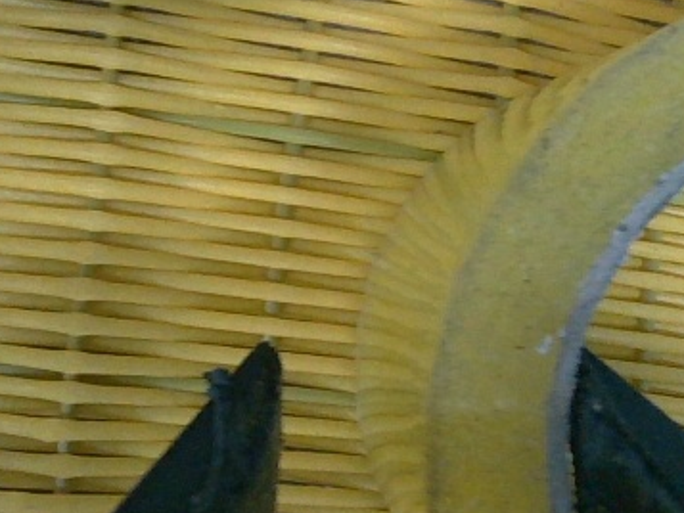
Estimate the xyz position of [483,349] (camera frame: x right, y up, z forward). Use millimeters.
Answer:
(16, -10, 85)

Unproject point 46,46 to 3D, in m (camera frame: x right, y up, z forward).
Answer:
(-0.049, 0.035, 0.124)

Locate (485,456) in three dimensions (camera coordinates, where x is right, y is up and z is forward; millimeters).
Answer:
(16, -22, 85)

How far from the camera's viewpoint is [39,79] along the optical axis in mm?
124

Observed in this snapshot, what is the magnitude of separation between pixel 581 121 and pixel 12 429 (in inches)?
3.87

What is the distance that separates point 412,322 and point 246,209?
4.4 cm

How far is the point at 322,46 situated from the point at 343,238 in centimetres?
3.4

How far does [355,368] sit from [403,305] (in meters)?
0.03

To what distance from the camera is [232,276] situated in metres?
0.13

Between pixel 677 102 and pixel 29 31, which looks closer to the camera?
pixel 677 102

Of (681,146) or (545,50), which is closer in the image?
(681,146)

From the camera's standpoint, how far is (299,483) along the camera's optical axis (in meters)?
0.13

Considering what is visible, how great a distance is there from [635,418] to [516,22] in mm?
81

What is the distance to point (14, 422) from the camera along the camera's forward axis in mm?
123

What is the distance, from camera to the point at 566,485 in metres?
0.09

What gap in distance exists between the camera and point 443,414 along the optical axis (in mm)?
85

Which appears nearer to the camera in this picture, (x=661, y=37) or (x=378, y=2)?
(x=661, y=37)

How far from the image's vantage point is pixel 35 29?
0.409 feet

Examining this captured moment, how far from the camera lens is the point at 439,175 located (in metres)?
0.12

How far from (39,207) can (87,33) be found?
3.0 cm

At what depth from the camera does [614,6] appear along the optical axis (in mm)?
141
